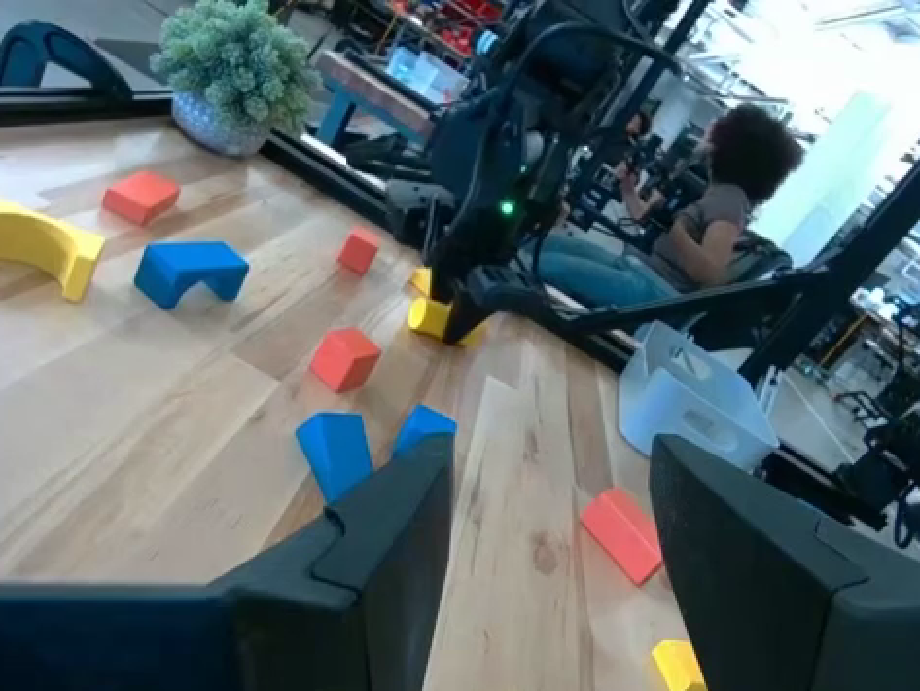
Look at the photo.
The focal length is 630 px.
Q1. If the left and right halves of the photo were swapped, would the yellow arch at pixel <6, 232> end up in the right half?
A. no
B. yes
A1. B

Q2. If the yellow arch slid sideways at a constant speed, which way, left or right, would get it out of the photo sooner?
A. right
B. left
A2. B

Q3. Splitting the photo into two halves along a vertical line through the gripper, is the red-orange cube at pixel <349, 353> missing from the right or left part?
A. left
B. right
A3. B

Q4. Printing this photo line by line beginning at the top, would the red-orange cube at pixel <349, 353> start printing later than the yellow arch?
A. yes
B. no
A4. A

